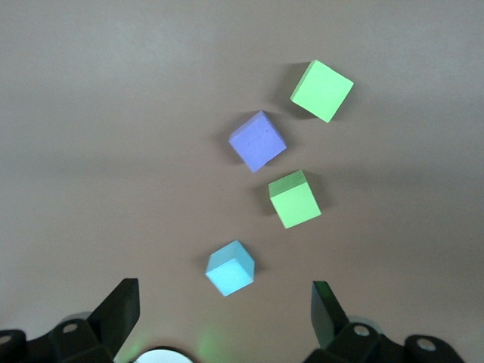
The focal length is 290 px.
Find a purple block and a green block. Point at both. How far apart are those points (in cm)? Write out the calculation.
Purple block: at (255, 140), depth ≈ 42.0 cm
Green block: at (321, 90), depth ≈ 39.1 cm
Offset across the image ≈ 10.7 cm
Depth offset = 42.0 - 39.1 = 2.9 cm
Distance = √(offset across the image² + depth offset²) = √(10.7² + 2.9²) = 11.1 cm
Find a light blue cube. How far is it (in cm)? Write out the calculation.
Position in the image: (231, 268)
Edges: (210, 281), (250, 256)
Apparent size = √((250 - 210)² + (281 - 256)²) = 47 px
Real size ≈ 8.5 cm
Distance = focal length · real size / apparent size = 290 · 8.5 / 47 = 52.4 cm
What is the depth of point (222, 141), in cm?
48.2
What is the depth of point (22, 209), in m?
0.541
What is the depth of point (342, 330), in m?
0.108
